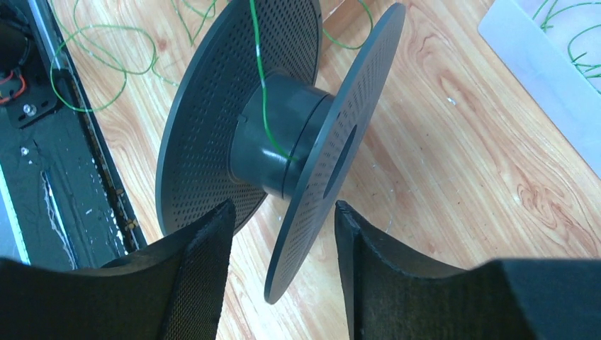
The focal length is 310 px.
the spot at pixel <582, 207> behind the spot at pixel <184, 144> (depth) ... 5 in.
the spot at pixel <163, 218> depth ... 6 in.
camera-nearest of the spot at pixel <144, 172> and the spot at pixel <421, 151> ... The spot at pixel <421, 151>.
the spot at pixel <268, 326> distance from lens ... 12 in.
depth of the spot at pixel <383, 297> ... 3 in.
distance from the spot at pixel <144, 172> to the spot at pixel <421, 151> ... 12 in.
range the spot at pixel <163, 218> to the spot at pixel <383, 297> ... 4 in.
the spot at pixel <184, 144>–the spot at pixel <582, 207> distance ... 13 in.
